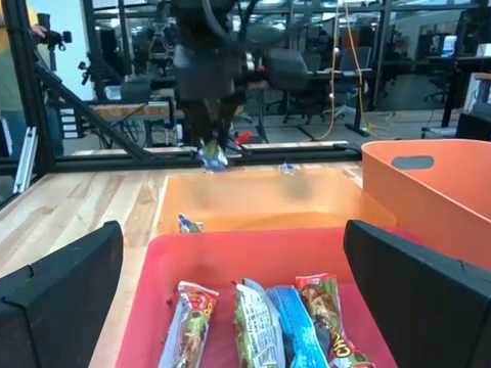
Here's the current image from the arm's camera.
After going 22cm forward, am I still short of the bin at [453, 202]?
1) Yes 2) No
2) No
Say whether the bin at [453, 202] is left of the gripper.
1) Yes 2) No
2) No
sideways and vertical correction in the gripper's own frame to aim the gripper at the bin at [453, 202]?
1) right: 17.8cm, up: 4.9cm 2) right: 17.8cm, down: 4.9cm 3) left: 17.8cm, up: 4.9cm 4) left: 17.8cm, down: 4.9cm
2) right: 17.8cm, down: 4.9cm
